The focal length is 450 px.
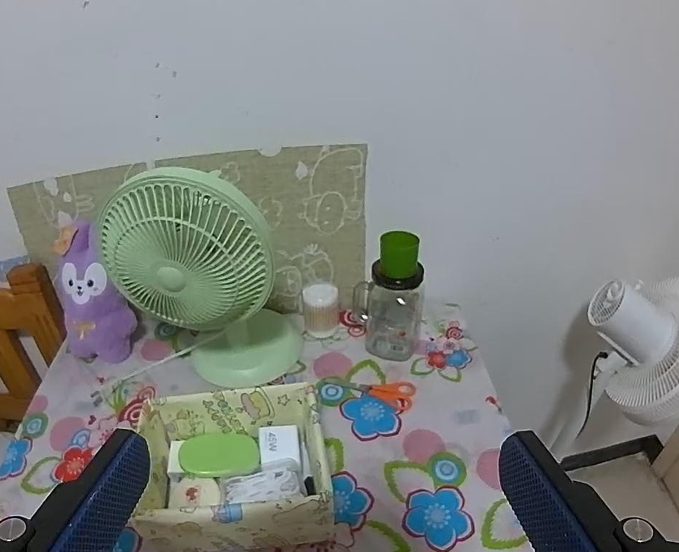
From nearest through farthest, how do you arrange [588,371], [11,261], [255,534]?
[255,534] < [11,261] < [588,371]

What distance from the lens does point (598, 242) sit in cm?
75.1

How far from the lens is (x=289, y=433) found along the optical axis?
1.583ft

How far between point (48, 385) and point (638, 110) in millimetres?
1099

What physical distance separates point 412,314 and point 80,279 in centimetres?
50.2

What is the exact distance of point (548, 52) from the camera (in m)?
0.565

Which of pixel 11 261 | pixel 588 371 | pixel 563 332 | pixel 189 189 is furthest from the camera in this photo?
pixel 588 371

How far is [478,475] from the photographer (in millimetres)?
476

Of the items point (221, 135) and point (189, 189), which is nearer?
point (189, 189)

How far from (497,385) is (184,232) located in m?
0.762

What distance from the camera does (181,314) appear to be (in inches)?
19.74

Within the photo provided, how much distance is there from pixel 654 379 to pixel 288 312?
0.667 meters

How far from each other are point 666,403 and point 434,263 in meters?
0.479

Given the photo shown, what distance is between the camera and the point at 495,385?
3.018ft

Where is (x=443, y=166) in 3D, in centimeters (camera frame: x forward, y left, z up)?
(65.8, -15.9, 16.9)

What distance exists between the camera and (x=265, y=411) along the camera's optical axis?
48.8cm

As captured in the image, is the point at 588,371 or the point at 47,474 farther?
the point at 588,371

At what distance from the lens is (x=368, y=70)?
0.574m

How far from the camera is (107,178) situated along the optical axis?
0.611 m

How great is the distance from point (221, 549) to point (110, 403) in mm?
304

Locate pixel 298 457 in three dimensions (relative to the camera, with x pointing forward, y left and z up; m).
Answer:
(0.468, 0.045, -0.202)

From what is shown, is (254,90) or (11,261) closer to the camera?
(254,90)

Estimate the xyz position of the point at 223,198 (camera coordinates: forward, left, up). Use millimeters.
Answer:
(432, 115, 78)
